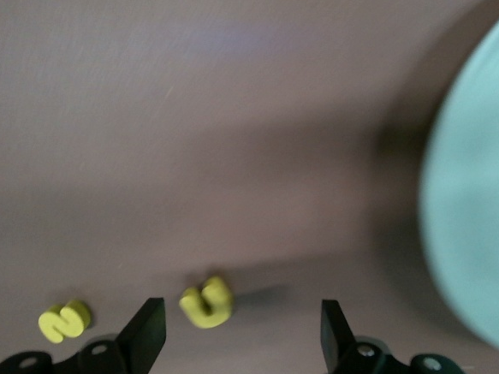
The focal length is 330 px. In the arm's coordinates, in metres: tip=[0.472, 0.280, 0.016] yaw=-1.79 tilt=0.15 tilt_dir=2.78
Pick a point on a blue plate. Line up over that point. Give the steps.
Blue plate: at (479, 198)
Where the gripper would land: (248, 291)
Error right in the image ≈ 0.113 m
Error up in the image ≈ 0.056 m
Image right, in the arm's axes = (cos(yaw), sin(yaw)) = (cos(-1.79), sin(-1.79)) = (-0.217, -0.976)
Image up, in the arm's axes = (-sin(yaw), cos(yaw)) = (0.976, -0.217)
Move = error right × image right + error up × image up = 0.113 × (-0.217, -0.976) + 0.056 × (0.976, -0.217) = (0.030, -0.122) m
Goal = tip + move = (0.472, 0.280) + (0.030, -0.122) = (0.502, 0.158) m
Distance to move = √(0.030² + (-0.122)²) = 0.126 m
Lined up before the move (within 0.02 m)? 0.126 ≥ 0.02, so no
